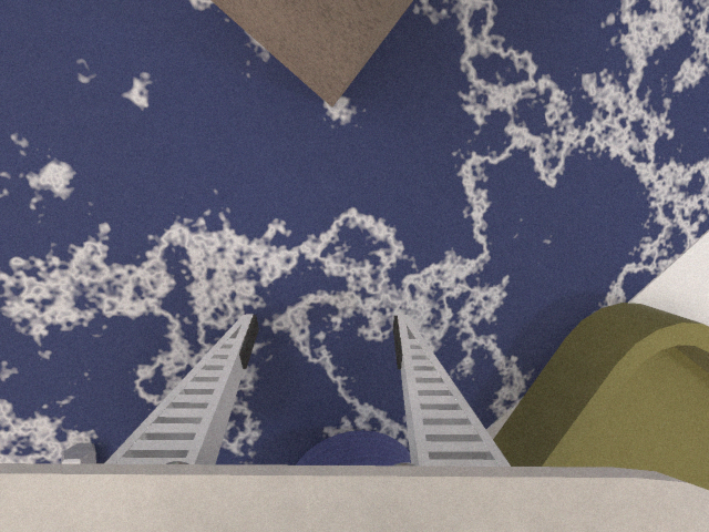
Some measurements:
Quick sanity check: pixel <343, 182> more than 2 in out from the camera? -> yes
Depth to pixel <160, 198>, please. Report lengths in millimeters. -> 111
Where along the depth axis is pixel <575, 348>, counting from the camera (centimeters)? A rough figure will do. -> 14
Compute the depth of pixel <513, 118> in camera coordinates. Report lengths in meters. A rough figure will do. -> 0.12
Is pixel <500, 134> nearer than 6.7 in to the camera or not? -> yes
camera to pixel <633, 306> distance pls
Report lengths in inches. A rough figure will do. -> 6
